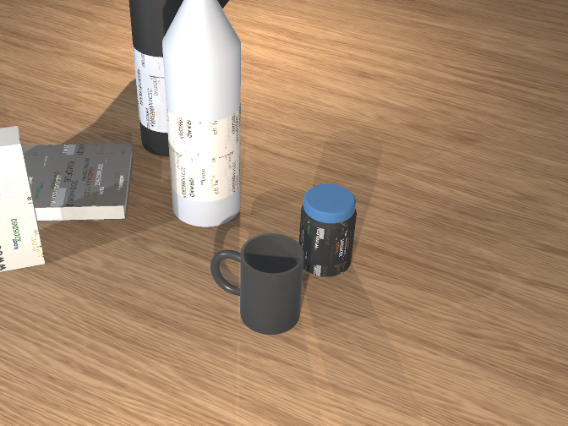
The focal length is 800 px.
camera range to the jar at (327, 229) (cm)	88.6
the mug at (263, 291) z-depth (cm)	82.4
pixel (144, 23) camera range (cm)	100.1
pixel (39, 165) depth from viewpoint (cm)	105.4
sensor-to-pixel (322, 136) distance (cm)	117.7
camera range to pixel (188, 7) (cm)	85.2
